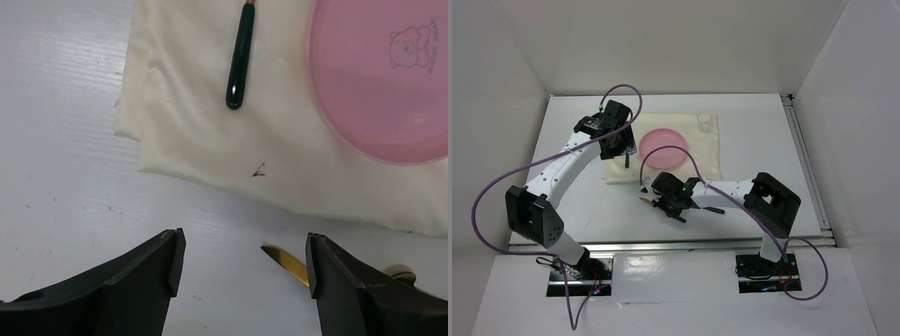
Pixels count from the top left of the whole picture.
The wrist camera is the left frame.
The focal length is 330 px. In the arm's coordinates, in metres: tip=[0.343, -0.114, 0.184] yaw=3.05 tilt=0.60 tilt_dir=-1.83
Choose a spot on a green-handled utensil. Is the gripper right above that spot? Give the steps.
Green-handled utensil: pixel (240, 57)
Going straight down, the gripper lands at: (232, 174)
Offset right in the picture ≈ 0.008 m
Offset up in the picture ≈ 0.096 m
Picture right, in the arm's axes = (cos(yaw), sin(yaw)) = (cos(3.05), sin(3.05)) = (-0.996, 0.091)
Picture up, in the arm's axes = (-sin(yaw), cos(yaw)) = (-0.091, -0.996)
Move = offset right × picture right + offset up × picture up = 0.008 × (-0.996, 0.091) + 0.096 × (-0.091, -0.996) = (-0.017, -0.095) m
Goal = tip + move = (0.343, -0.114) + (-0.017, -0.095) = (0.326, -0.209) m
Distance to move = √((-0.017)² + (-0.095)²) = 0.097 m
Lined up (within 0.02 m)? 0.097 ≥ 0.02, so no
